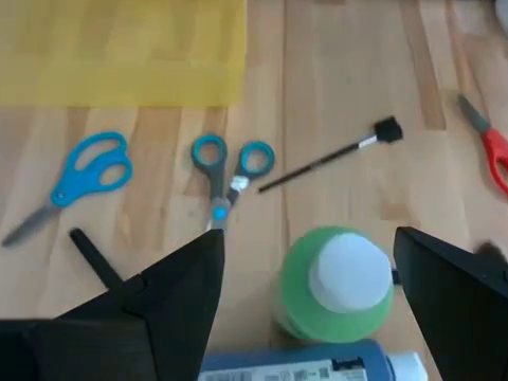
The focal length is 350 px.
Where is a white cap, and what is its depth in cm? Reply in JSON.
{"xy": [348, 276], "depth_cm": 11.7}
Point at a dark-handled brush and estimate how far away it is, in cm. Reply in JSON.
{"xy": [386, 127], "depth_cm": 33.6}
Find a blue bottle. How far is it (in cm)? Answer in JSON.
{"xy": [356, 361], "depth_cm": 21.4}
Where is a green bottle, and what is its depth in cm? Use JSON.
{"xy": [332, 305], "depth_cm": 11.9}
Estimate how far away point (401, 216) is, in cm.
30.5
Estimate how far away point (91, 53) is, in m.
0.35
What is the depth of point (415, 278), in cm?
10.0
